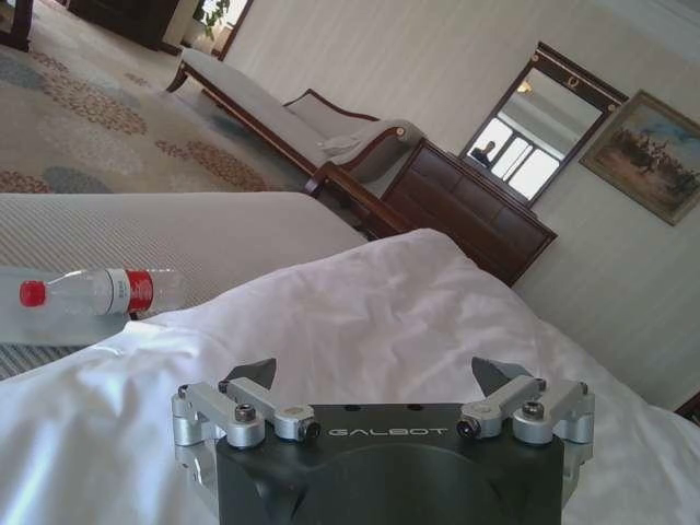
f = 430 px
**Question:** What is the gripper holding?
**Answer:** Nothing, it's empty

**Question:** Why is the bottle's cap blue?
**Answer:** The bottle's cap is actually red, not blue.

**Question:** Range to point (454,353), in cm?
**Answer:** 77 cm

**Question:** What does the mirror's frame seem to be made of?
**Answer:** The mirror's frame seems to be made of dark wood.

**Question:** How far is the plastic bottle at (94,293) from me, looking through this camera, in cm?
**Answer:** 56 cm

